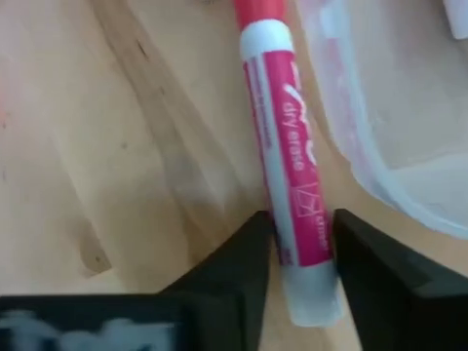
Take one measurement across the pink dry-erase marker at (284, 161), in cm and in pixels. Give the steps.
Physical span ≈ 1.4 cm
Endpoints: (264, 165), (313, 156)
Span in the image = √((313 − 264)² + (165 − 156)²) = 50 px
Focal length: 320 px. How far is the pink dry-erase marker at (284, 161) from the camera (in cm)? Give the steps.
Distance from the camera = focal length × physical span / span in the image = 320 × 1.4 / 50 = 9.0 cm
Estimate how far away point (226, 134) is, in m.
0.106
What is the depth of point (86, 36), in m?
0.107
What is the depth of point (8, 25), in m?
0.108
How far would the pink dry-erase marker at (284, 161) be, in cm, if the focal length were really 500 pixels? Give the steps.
Distance from the camera = focal length × physical span / span in the image = 500 × 1.4 / 50 = 14.0 cm
